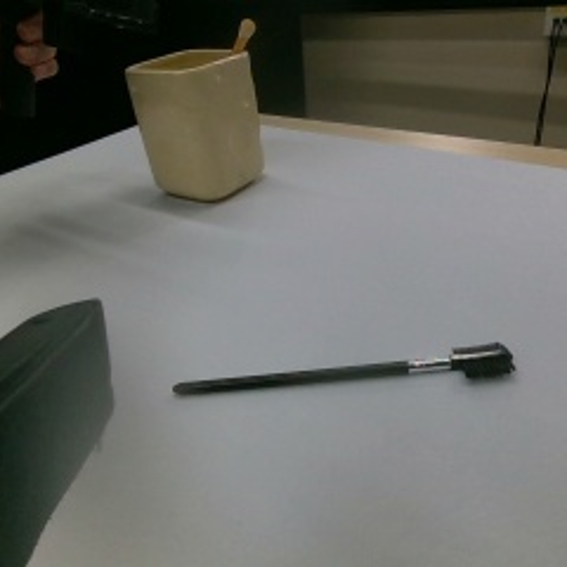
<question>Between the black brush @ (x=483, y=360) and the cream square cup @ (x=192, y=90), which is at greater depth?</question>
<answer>The cream square cup, by depth.</answer>
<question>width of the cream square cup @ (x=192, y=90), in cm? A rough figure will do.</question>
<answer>Around 10 centimeters, I'd say.</answer>
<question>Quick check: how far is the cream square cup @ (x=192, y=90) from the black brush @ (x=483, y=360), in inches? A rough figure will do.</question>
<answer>Around 11 inches.</answer>
